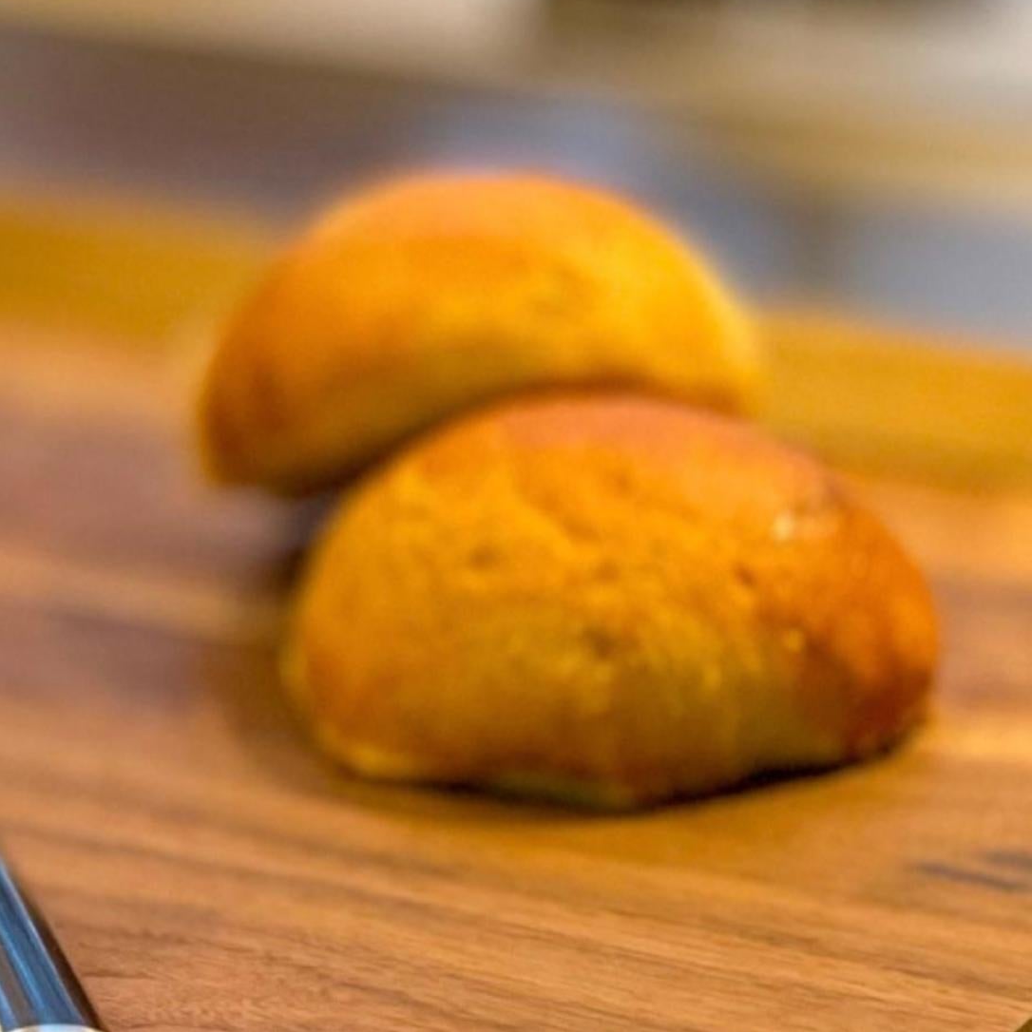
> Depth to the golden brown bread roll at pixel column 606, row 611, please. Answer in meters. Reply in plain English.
The depth of the golden brown bread roll at pixel column 606, row 611 is 0.882 meters.
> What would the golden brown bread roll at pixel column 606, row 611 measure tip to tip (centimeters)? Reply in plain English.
The physical length of the golden brown bread roll at pixel column 606, row 611 comes to roughly 10.7 centimeters.
